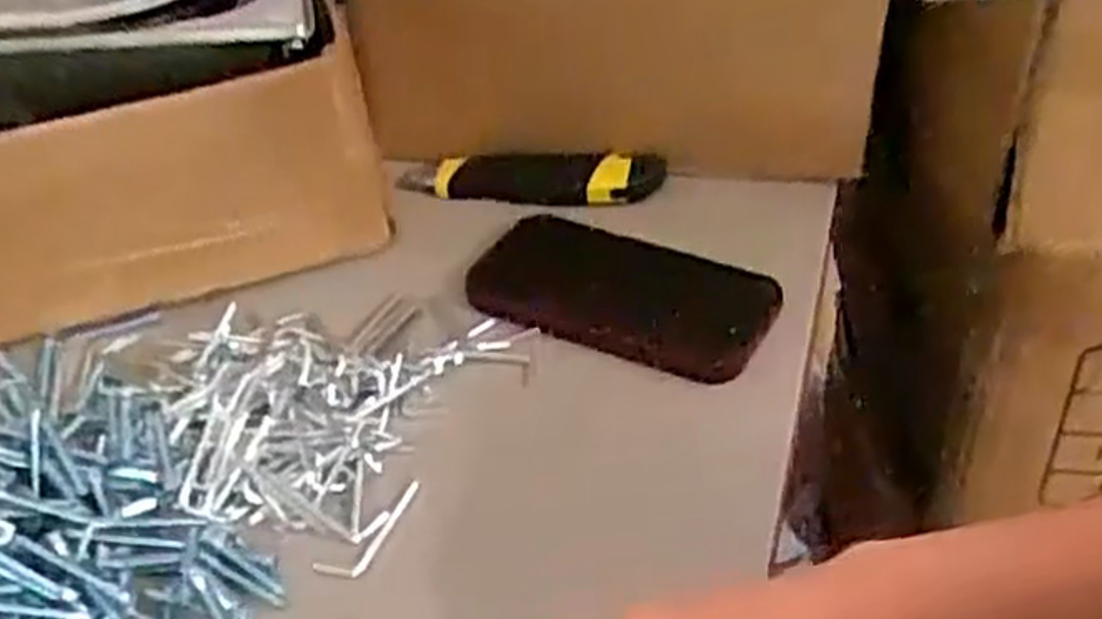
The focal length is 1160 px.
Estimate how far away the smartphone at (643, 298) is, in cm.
63.0
